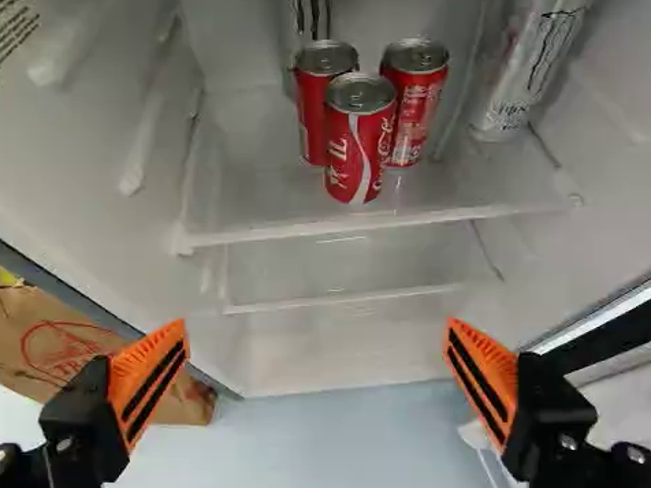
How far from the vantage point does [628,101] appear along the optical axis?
0.859ft

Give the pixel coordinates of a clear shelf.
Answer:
(233, 208)

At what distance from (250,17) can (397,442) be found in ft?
2.143

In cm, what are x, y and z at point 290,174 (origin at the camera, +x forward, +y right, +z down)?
(57.2, -6.1, -12.2)

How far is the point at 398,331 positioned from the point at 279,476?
32.3 centimetres

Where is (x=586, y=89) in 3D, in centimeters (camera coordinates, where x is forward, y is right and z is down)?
(29.9, 23.1, -13.7)

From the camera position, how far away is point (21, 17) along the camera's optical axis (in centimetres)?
15.7

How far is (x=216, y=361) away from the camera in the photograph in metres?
0.413

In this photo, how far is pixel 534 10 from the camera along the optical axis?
10.43 inches

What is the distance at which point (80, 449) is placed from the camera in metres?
0.098

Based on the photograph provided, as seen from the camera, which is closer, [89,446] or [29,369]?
[89,446]

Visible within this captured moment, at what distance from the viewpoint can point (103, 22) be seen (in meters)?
0.228

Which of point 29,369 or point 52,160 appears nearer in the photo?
point 52,160

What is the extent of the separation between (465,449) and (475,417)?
0.177 feet

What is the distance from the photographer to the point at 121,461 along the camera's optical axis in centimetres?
11.6

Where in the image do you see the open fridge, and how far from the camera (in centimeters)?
(342, 357), 61.0 centimeters

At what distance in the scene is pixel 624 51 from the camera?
25.9 centimetres

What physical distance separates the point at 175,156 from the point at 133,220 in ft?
0.380

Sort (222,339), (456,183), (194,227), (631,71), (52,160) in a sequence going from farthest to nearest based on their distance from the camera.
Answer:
1. (456,183)
2. (222,339)
3. (194,227)
4. (631,71)
5. (52,160)
